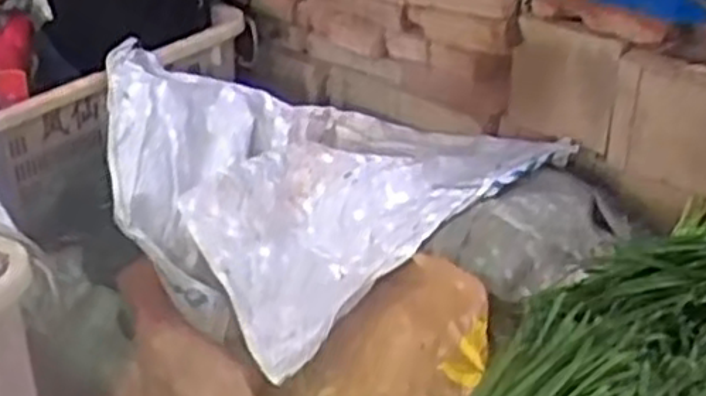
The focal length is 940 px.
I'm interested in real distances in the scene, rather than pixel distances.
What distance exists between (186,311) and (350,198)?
314 millimetres

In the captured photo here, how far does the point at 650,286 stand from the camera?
1.13m

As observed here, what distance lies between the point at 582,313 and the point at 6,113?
102.3cm

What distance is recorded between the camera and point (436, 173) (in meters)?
1.55

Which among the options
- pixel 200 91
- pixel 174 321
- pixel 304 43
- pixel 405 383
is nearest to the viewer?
pixel 405 383

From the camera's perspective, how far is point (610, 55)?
1495 millimetres

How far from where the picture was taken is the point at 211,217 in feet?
4.82

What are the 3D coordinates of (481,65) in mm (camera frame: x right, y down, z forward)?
(226, -232, 1646)

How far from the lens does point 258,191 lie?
1.54 m

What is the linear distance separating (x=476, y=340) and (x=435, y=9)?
0.73 meters

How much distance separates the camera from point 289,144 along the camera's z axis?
1655 millimetres

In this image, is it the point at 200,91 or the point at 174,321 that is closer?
the point at 174,321

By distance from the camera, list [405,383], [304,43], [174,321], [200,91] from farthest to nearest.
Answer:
[304,43], [200,91], [174,321], [405,383]

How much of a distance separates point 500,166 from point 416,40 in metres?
0.37

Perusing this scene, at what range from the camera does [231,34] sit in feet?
6.23

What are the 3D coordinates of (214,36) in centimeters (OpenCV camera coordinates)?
(-27.7, -32.4, 187.8)

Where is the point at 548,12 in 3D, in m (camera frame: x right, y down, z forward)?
(0.303, -0.288, 1.453)

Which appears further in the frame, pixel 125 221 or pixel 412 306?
pixel 125 221

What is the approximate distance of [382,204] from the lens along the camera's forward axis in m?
1.50

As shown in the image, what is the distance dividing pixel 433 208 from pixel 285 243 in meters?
0.24

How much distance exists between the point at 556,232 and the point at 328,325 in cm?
36.5

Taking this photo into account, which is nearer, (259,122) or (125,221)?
(125,221)

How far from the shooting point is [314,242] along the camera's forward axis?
4.790 ft
